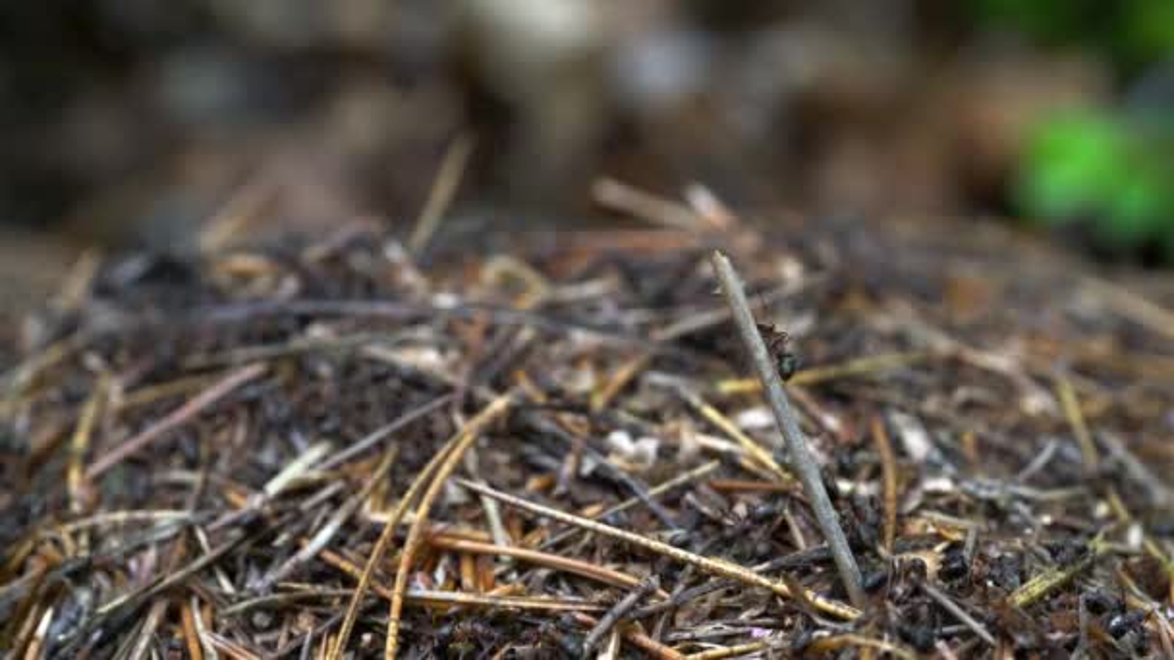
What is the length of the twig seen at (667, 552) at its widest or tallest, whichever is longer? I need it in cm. 5.6 cm
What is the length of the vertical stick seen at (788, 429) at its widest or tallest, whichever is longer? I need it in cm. 4.9 cm
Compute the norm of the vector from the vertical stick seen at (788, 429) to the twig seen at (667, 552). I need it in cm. 2.4 cm
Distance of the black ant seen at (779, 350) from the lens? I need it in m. 0.210 m
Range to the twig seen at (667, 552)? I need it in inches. 8.4 in
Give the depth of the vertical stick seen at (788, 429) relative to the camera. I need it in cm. 20.7 cm
